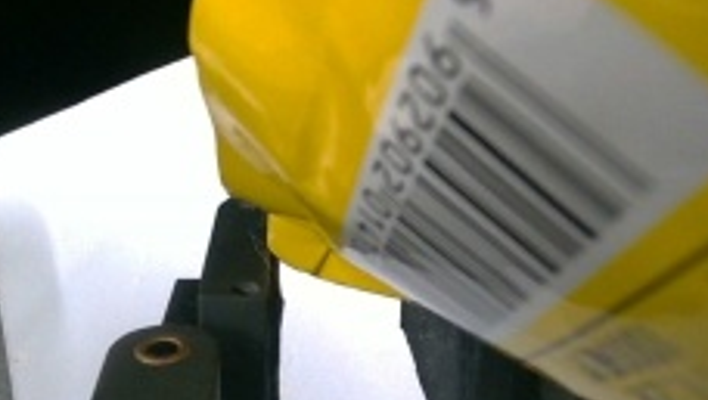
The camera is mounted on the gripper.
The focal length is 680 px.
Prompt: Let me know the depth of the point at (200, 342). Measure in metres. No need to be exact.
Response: 0.07 metres.

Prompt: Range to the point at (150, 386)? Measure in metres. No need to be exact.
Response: 0.07 metres.

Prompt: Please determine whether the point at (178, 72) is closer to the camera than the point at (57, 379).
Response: No.

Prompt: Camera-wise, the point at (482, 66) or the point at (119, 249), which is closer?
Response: The point at (482, 66).

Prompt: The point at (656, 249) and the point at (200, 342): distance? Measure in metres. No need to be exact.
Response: 0.05 metres.

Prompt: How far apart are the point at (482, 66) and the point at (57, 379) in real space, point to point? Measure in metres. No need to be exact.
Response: 0.26 metres.

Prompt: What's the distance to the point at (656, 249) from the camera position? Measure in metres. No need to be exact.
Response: 0.05 metres.

